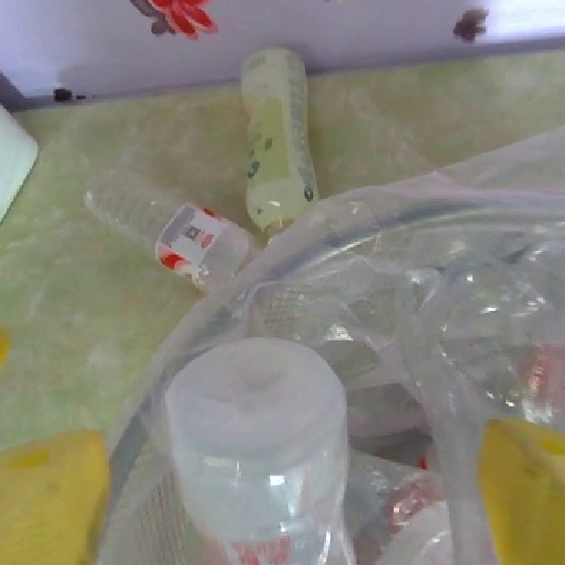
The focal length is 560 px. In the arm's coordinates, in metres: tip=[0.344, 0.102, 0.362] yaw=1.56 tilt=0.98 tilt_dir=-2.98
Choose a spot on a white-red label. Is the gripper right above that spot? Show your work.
White-red label: pixel (190, 233)
Spot straight below the gripper: (392, 512)
Error right in the picture ≈ -0.155 m
Error up in the picture ≈ 0.221 m
Picture right, in the arm's axes = (cos(yaw), sin(yaw)) = (cos(1.56), sin(1.56)) = (0.011, 1.000)
Picture up, in the arm's axes = (-sin(yaw), cos(yaw)) = (-1.000, 0.011)
Move = error right * picture right + error up * picture up = -0.155 * (0.011, 1.000) + 0.221 * (-1.000, 0.011) = (-0.223, -0.153) m
Goal = tip + move = (0.344, 0.102) + (-0.223, -0.153) = (0.121, -0.051) m
Length of the move = sqrt((-0.223)^2 + (-0.153)^2) = 0.270 m
Lined up (within 0.02 m)? 0.270 >= 0.02, so no
